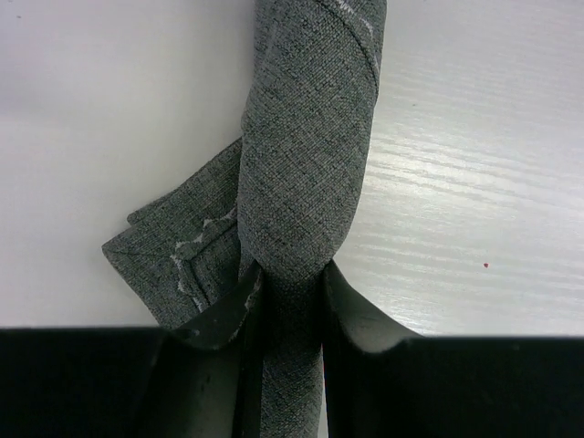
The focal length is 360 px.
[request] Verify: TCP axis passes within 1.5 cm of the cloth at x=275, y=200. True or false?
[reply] false
